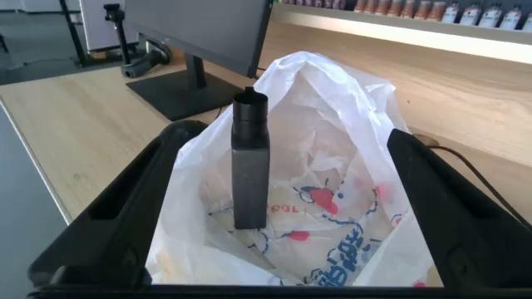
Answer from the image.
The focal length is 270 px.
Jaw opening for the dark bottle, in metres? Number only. 0.030
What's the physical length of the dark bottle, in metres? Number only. 0.135
